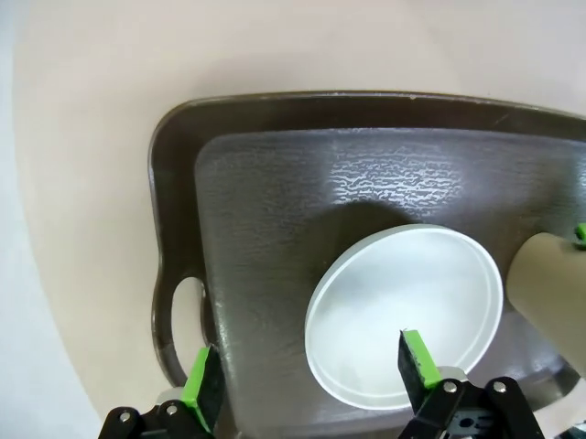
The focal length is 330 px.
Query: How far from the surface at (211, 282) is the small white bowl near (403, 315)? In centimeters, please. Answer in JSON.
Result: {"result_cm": 12.6}
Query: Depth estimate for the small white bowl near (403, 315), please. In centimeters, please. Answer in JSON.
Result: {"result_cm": 20.5}
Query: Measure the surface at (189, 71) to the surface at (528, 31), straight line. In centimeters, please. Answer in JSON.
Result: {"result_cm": 26.3}
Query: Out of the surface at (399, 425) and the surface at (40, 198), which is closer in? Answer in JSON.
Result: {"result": "surface at (40, 198)"}
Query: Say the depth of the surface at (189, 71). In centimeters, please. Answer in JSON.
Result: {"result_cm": 16.5}
